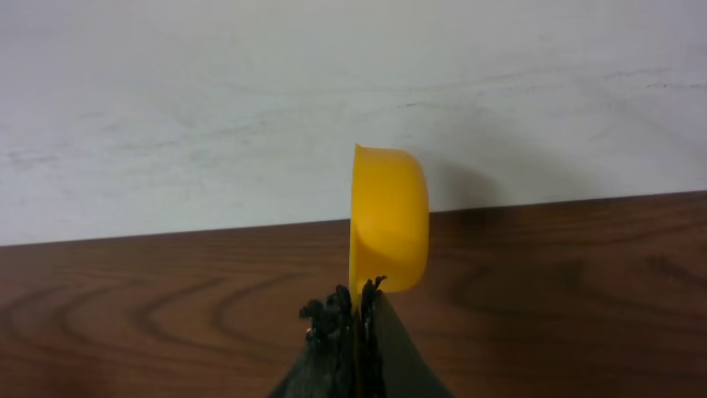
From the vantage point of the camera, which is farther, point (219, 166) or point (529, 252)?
point (219, 166)

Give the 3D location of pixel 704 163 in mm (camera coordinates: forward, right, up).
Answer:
(309, 308, 29)

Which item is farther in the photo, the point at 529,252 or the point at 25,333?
the point at 25,333

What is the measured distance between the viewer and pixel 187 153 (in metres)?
0.339

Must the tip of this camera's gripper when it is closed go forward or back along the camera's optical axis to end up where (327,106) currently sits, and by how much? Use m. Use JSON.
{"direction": "forward", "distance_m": 0.194}

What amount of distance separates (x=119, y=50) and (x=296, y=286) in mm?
253

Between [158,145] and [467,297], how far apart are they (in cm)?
31.6

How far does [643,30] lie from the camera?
0.228 meters

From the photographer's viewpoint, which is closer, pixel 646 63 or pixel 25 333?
pixel 646 63

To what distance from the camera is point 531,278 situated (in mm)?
315

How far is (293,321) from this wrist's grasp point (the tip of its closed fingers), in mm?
267

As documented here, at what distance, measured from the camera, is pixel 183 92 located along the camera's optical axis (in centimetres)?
28.7

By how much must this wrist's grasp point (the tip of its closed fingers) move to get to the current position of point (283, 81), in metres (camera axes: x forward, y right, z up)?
(0.179, -0.051, 0.123)

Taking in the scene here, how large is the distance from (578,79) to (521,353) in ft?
0.696

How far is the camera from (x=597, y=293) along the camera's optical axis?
0.966ft

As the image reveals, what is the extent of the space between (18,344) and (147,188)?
23.8 centimetres

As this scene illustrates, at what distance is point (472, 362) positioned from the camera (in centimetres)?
28.5

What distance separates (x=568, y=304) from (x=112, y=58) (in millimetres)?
410

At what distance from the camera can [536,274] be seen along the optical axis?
316 millimetres

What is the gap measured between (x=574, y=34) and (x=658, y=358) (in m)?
0.238

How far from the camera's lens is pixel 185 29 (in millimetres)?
247

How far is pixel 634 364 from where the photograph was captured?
0.852 feet

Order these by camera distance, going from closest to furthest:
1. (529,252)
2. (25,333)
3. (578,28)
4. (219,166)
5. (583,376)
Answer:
(578,28)
(583,376)
(529,252)
(219,166)
(25,333)

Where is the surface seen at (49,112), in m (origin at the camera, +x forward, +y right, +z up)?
(0.312, -0.264, 0.074)

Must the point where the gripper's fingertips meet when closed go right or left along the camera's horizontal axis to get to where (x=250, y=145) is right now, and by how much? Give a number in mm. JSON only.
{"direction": "left", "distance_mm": 91}

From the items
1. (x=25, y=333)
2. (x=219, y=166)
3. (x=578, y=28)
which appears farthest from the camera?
(x=25, y=333)

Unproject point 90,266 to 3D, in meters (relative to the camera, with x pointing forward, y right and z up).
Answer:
(0.453, -0.332, -0.090)
